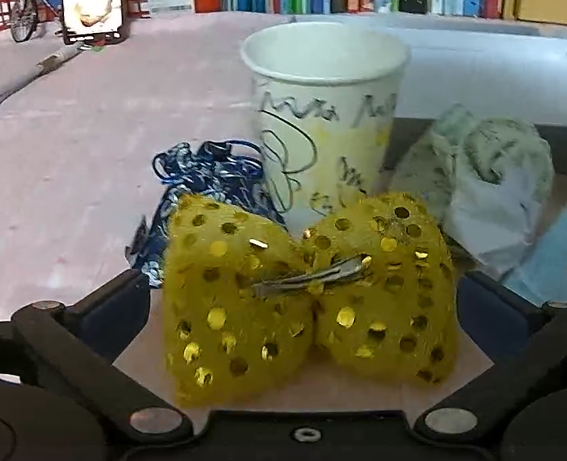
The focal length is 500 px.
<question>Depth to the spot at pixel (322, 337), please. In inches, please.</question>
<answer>7.0 in.</answer>
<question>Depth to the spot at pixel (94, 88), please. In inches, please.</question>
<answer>15.8 in.</answer>
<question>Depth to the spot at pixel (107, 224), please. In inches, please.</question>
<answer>10.1 in.</answer>
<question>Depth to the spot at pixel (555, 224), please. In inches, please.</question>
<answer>8.0 in.</answer>
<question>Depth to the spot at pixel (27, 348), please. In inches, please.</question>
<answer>3.2 in.</answer>
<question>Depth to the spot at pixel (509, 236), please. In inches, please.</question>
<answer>7.1 in.</answer>
